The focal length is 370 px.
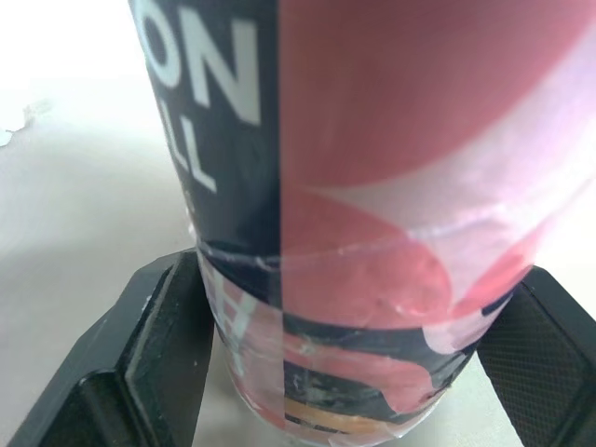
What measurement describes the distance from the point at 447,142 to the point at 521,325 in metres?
0.05

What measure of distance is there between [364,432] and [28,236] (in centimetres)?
11.3

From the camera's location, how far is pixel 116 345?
57 mm

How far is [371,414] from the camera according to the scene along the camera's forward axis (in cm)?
6.6

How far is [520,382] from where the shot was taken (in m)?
0.07

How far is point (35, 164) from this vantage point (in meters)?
0.14

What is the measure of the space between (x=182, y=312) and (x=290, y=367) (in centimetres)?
2.2

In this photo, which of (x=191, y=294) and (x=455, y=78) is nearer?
(x=455, y=78)

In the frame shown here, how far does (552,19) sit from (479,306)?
38mm

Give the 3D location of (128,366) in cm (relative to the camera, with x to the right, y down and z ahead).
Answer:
(-2.6, 2.2, 5.6)

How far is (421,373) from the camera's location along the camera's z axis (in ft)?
0.20

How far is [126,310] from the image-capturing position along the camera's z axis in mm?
62

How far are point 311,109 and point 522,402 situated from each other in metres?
0.07

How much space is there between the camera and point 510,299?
0.07m

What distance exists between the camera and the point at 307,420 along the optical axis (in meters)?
0.07

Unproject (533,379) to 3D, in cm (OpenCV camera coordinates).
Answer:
(4.3, 2.9, 6.7)

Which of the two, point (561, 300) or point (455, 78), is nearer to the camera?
point (455, 78)

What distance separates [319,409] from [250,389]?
0.56 inches

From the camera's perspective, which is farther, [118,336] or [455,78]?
[118,336]

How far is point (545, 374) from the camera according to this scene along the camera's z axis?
0.06m

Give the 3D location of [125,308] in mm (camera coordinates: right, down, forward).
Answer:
(-30, 15, 62)
